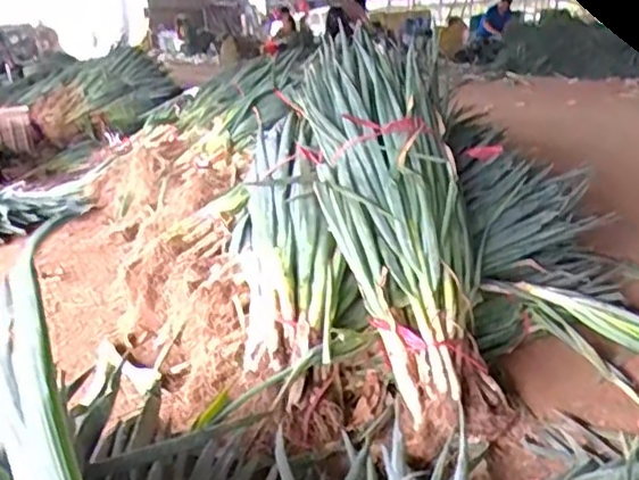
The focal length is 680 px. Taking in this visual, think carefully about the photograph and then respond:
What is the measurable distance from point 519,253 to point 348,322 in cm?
42.1

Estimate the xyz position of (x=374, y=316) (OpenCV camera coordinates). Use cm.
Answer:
(10.7, 14.9, 131.3)

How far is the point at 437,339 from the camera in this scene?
130.0 cm

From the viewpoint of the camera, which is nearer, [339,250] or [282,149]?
[339,250]

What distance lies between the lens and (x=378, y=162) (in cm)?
137.7

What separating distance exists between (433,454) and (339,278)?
402 millimetres

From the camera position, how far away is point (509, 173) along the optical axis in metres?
1.599

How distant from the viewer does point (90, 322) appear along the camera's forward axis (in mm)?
1886

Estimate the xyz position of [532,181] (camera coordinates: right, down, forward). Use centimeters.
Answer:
(50.4, -13.8, 159.7)

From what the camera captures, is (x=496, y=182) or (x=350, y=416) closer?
(x=350, y=416)

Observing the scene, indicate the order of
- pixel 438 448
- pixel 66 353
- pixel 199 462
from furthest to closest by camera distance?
pixel 66 353
pixel 438 448
pixel 199 462

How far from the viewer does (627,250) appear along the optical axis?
6.423ft

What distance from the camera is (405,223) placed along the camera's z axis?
1.340 meters

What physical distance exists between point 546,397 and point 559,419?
0.280 ft

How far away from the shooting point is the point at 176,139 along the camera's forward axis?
240.6 cm

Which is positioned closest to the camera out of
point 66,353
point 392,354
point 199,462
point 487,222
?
point 199,462

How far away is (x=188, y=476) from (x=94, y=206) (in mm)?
1892

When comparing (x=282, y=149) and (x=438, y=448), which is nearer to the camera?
(x=438, y=448)

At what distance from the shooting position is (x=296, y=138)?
1.623m

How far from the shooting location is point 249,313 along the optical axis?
1471 mm

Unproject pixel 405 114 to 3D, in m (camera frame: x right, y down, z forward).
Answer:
(0.180, -0.263, 1.416)

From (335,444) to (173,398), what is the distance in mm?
401

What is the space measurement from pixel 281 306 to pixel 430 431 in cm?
39.3
